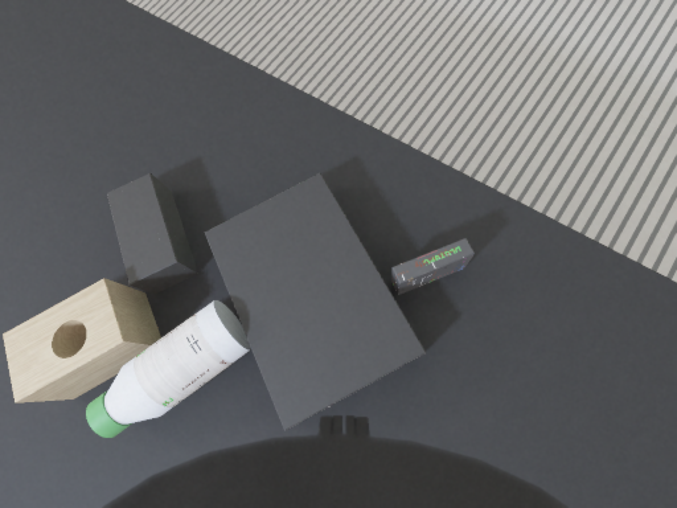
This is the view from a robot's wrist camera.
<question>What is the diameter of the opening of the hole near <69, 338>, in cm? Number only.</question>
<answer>2.6</answer>
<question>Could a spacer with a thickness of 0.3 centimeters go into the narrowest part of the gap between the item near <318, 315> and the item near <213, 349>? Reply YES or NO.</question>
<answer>YES</answer>
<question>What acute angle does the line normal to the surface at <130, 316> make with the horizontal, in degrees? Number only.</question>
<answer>0</answer>
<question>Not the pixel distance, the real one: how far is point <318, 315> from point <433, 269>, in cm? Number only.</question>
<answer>8.7</answer>
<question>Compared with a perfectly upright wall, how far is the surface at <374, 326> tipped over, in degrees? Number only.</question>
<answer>90</answer>
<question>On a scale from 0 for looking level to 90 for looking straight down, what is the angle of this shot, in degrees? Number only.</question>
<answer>69</answer>
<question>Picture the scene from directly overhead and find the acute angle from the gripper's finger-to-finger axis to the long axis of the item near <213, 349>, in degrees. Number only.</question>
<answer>37</answer>
